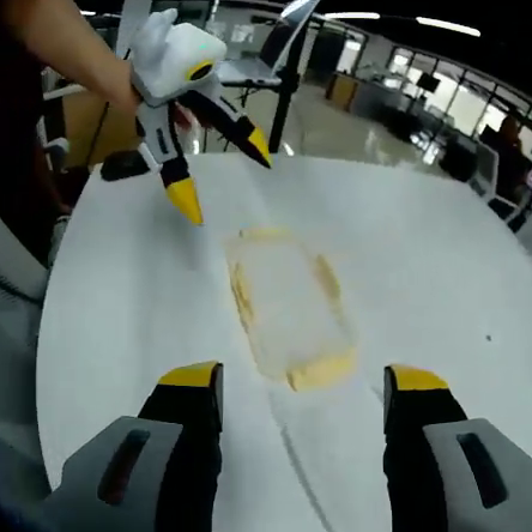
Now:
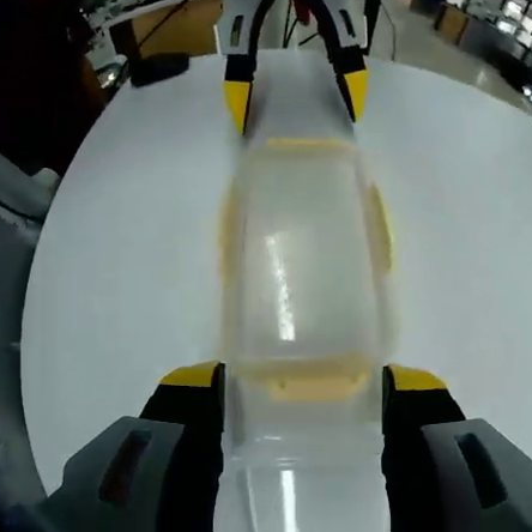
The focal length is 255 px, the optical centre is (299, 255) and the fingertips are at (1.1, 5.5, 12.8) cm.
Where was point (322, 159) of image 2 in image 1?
[276, 242]
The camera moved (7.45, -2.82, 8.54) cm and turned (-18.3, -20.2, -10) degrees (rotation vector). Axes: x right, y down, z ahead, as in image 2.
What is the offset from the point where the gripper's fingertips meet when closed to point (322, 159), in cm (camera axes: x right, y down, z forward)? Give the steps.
Match in image 1: (276, 242)
Lens distortion: small
Without the rotation = (276, 242) rotated by (18.3, 20.2, 10) degrees = (380, 158)
Parallax in x = 380 - 322 = 58 px
Pixels from centre = 380 - 299 = 81 px
Depth = (focal length * move right - pixels from centre * move ahead) / parallax = (255 * 7.45 - 81 * 8.54) / 58 = (1899.75 - 691.74) / 58 = 1208.01 / 58 = 20.8 cm
Right of the camera ~ 2.1 cm
Down from the camera ~ -8.3 cm
Offset = (right, down, depth) - fingertips = (2.1, -8.3, 20.8) - (1.1, 5.5, 12.8) = (1.0, -13.8, 8.0) cm
Between the fingers? no
